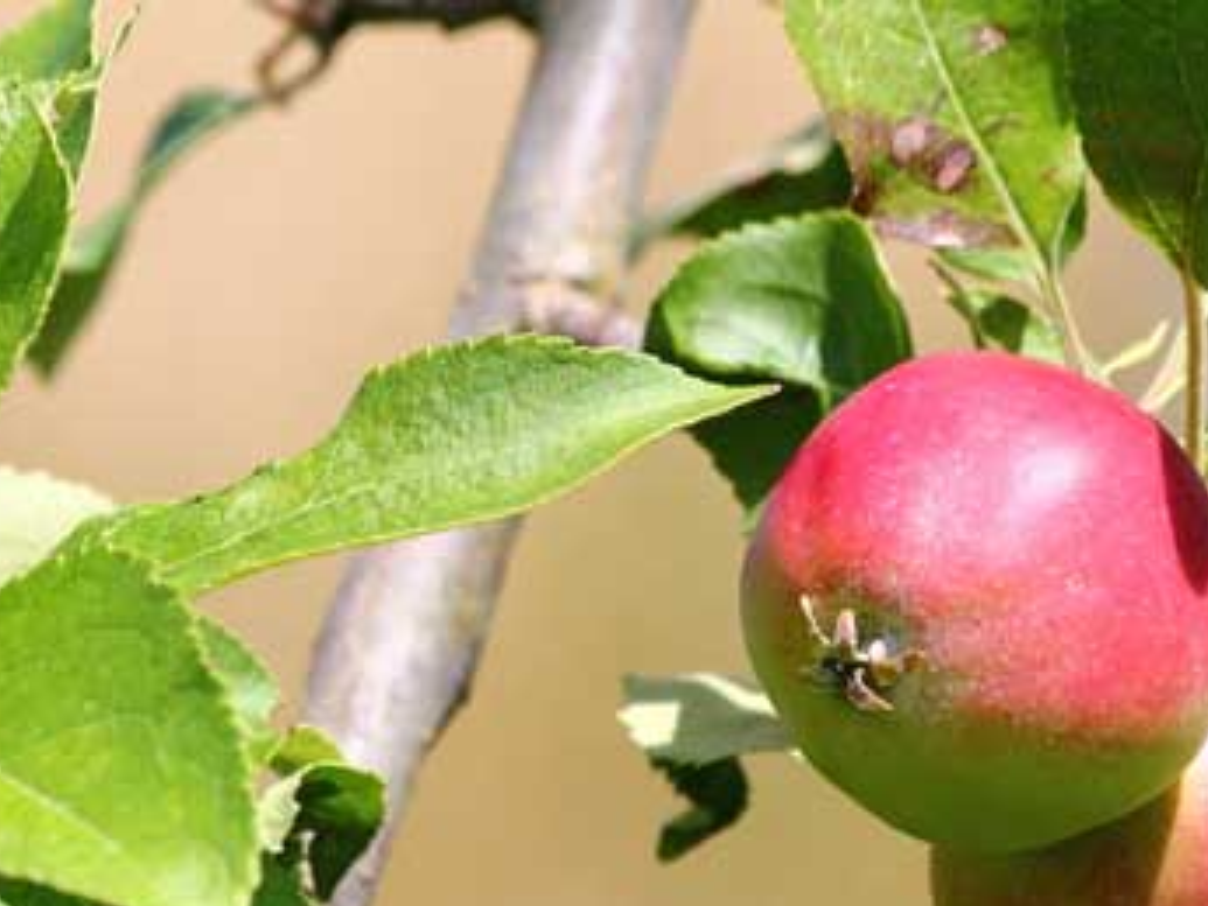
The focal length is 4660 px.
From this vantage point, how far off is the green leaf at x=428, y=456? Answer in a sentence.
Relative to the camera, the green leaf at x=428, y=456 sits at a depth of 544 mm.

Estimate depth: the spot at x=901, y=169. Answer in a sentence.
The spot at x=901, y=169 sits 621 mm from the camera.

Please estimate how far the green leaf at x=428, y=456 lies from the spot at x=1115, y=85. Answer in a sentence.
Measured in 3D, the distance from the green leaf at x=428, y=456 to the spot at x=1115, y=85 is 108 mm.

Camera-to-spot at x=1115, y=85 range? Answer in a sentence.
The depth at the spot at x=1115, y=85 is 584 mm.

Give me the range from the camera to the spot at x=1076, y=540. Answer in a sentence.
Relative to the camera, the spot at x=1076, y=540 sits at a depth of 563 mm.

